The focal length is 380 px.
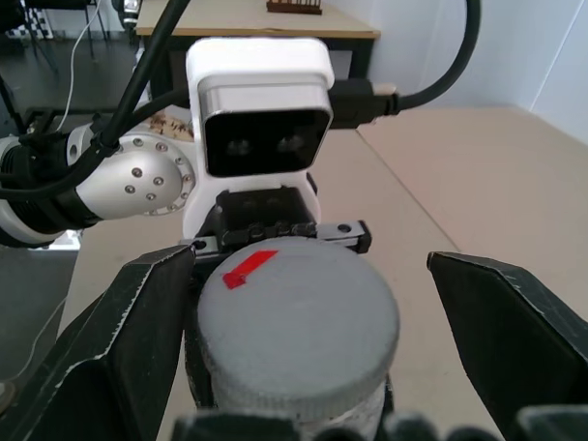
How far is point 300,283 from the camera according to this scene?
91mm

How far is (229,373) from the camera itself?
74 millimetres

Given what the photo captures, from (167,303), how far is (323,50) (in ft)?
0.30

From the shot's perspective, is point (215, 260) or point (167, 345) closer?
point (167, 345)

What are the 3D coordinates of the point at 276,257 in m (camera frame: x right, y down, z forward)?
(-0.005, 0.010, 0.099)

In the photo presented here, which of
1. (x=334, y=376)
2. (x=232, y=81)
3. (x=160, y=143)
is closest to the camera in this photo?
(x=334, y=376)

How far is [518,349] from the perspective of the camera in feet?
0.23

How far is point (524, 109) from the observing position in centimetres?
76.0

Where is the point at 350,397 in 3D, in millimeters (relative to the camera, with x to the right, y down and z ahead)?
(11, 34, 73)

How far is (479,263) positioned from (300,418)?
4.9 centimetres

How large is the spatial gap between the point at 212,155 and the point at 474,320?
94 mm

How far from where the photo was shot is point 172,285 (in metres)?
0.08

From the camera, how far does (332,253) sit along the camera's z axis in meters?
0.10

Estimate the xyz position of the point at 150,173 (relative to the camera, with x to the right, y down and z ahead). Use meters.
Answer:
(-0.081, -0.027, 0.213)

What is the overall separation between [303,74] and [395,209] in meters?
0.38

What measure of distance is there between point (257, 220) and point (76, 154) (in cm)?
14.2

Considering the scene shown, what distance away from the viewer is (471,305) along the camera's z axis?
3.26 inches

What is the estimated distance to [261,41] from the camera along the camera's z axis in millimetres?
122

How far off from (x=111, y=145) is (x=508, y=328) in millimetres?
148

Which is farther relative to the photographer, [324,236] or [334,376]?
[324,236]

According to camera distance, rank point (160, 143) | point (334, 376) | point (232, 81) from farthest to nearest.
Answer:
point (160, 143), point (232, 81), point (334, 376)

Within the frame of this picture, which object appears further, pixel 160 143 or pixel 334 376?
pixel 160 143

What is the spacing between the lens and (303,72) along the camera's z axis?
0.389 ft
